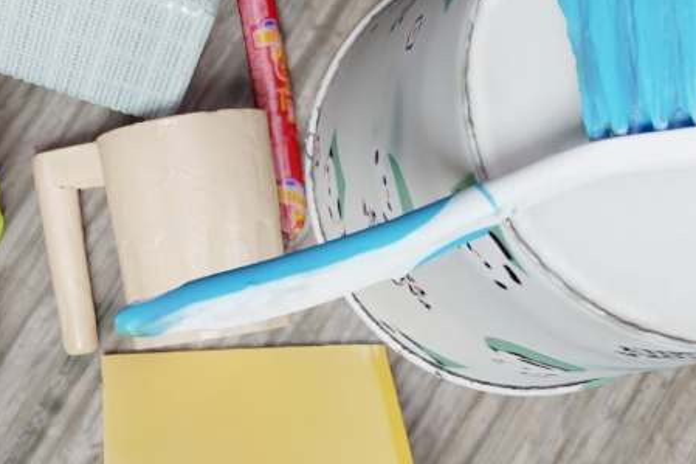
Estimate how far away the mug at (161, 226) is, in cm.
69.1
